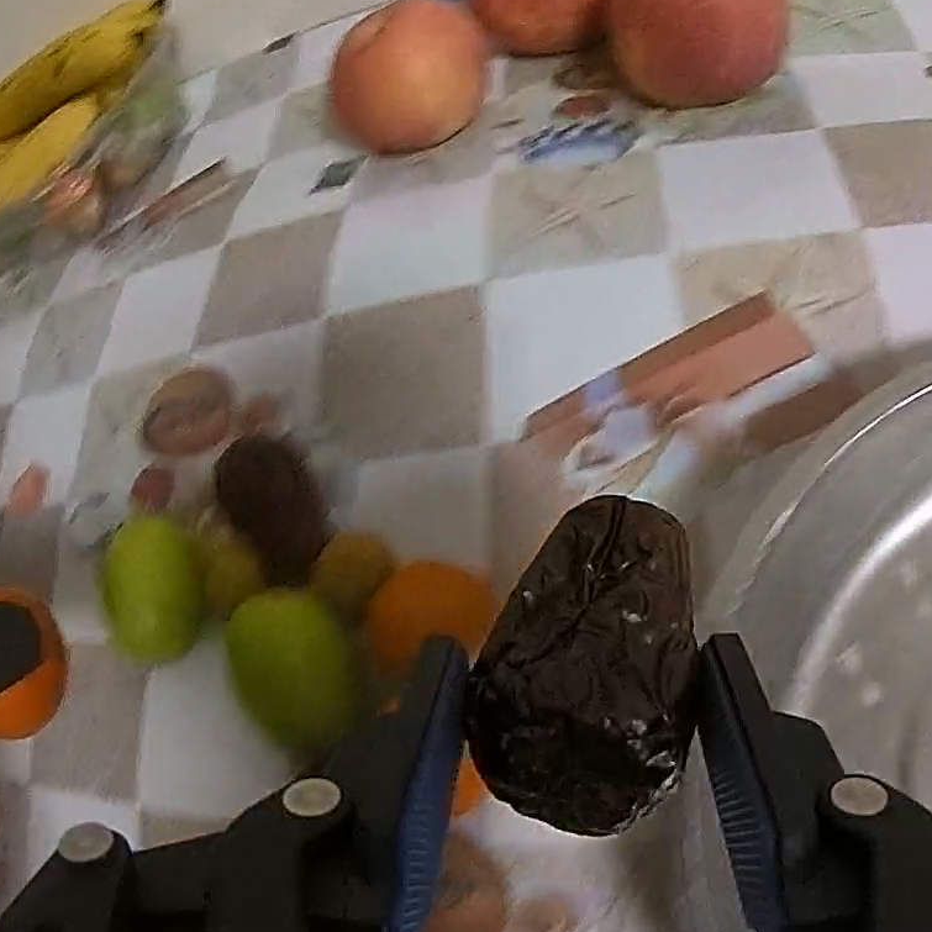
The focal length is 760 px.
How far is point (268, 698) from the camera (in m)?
0.191
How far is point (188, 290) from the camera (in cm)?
30.9
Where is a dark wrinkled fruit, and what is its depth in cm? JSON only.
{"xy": [580, 707], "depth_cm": 9.8}
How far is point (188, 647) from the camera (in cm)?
22.4
